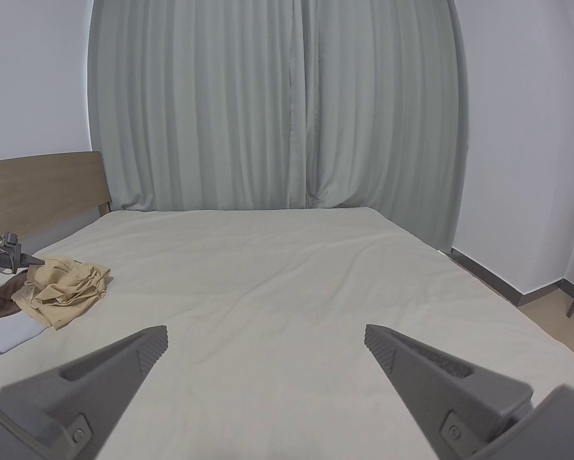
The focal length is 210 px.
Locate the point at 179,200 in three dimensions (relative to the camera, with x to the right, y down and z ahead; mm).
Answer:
(-768, -210, 1418)

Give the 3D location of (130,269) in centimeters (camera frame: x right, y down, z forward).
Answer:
(-55.8, 14.9, 65.1)

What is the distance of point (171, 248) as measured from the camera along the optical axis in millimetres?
833

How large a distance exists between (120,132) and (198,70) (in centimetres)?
69.7

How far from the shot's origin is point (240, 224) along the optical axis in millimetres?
1154

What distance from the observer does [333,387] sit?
329 millimetres

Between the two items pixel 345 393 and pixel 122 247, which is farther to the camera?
pixel 122 247

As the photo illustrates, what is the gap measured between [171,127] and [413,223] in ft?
6.24

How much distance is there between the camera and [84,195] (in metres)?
1.05

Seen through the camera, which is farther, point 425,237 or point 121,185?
point 425,237

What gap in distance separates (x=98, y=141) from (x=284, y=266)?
160.2 centimetres

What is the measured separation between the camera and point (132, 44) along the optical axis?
3.113ft

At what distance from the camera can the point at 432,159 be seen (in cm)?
137.8

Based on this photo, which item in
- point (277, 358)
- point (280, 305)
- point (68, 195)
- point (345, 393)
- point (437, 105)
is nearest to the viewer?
point (345, 393)

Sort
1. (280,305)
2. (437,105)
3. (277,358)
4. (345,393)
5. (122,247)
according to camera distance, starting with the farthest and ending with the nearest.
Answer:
(437,105)
(122,247)
(280,305)
(277,358)
(345,393)

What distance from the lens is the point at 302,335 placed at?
44.6cm

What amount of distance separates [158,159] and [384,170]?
1577 mm

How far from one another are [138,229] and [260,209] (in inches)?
31.97

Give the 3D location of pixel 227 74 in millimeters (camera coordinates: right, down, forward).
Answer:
(-362, -992, 1148)

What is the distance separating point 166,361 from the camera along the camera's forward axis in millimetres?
352

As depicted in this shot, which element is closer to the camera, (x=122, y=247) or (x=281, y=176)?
(x=122, y=247)

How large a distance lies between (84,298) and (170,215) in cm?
92.4

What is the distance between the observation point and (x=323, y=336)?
44.1 centimetres
